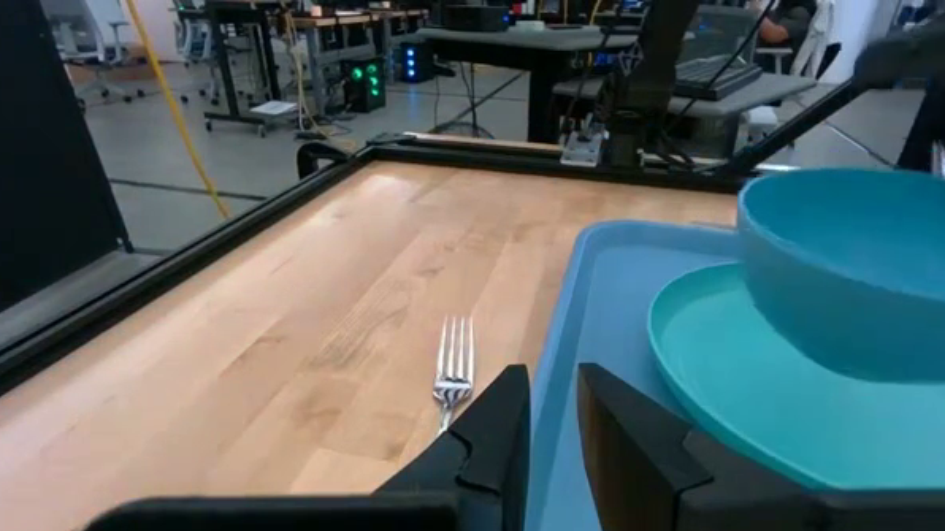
- Where's the fork relative to the claw, left or right?
- Left for the fork.
- Is the fork beyond where the jaws end up after a 500 mm advance along their pointing direction? Answer yes or no.
- No
